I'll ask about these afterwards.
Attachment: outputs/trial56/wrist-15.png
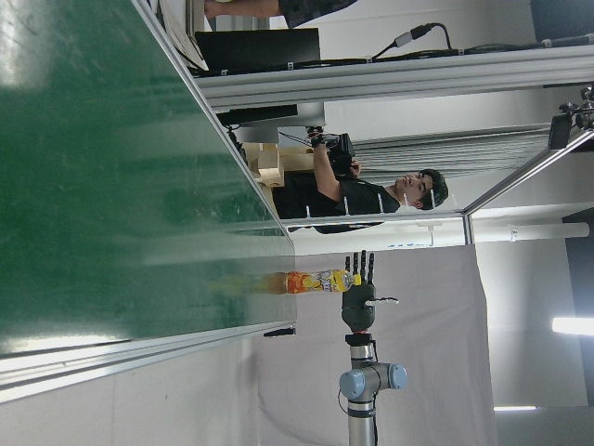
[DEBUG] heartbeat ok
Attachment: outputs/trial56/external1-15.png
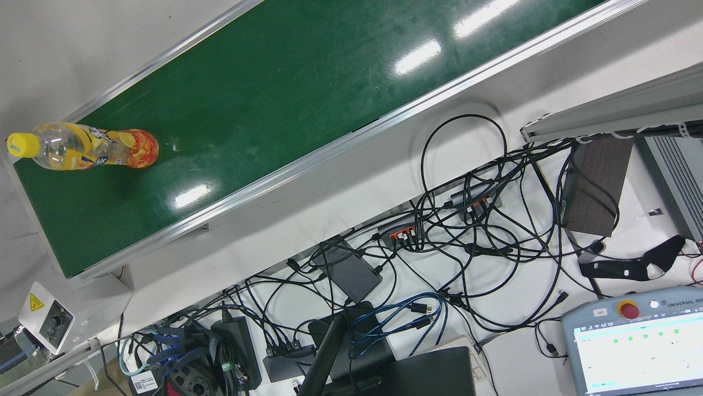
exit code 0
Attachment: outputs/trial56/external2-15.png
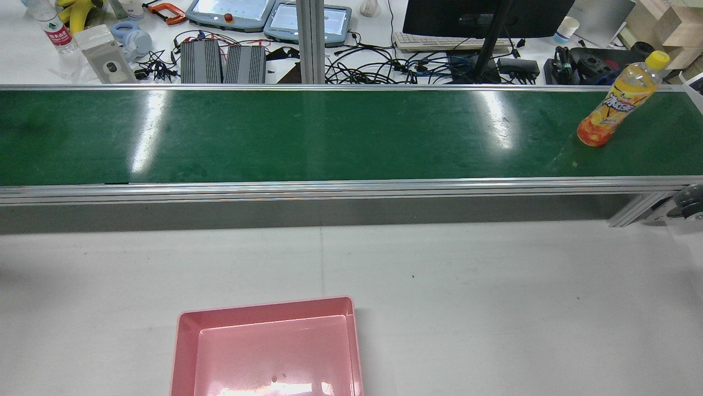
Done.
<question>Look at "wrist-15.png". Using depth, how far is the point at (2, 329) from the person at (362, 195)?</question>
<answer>Around 2.07 metres.</answer>
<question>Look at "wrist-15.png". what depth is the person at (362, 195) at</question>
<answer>Its depth is about 2.19 metres.</answer>
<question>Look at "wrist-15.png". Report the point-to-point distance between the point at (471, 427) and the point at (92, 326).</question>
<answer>Just about 1.81 metres.</answer>
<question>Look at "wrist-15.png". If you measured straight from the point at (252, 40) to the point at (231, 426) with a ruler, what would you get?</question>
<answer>1.23 metres</answer>
